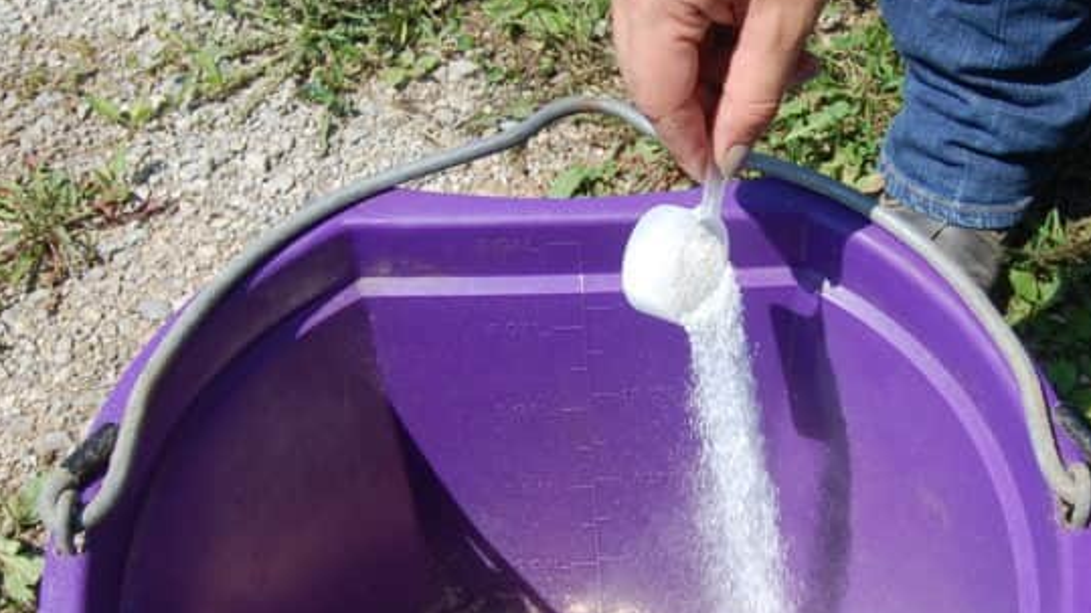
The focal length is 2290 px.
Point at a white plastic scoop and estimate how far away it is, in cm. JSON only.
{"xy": [679, 257], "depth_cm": 74.0}
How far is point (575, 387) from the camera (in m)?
0.848
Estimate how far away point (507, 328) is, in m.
0.823
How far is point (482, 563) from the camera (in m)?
0.923
